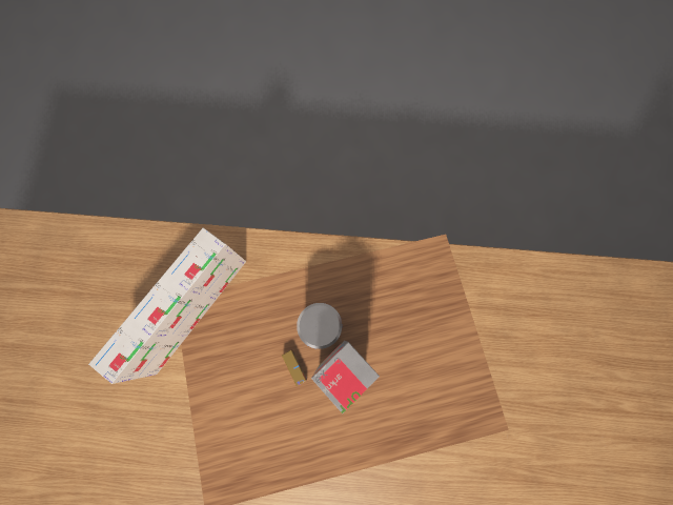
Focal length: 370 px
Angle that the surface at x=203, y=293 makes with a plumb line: 0 deg
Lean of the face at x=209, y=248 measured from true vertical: 90 deg
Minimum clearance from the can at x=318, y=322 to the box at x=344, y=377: 1.0 centimetres
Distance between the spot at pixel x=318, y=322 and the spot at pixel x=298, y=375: 13.4 centimetres
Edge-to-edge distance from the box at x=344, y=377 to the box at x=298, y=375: 2.8 centimetres
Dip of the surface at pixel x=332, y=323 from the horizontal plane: 1 deg
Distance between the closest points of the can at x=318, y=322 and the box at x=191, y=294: 15.1 centimetres
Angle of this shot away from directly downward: 13 deg
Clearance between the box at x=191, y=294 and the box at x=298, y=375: 15.6 centimetres
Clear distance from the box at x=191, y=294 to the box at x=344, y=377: 21.7 centimetres
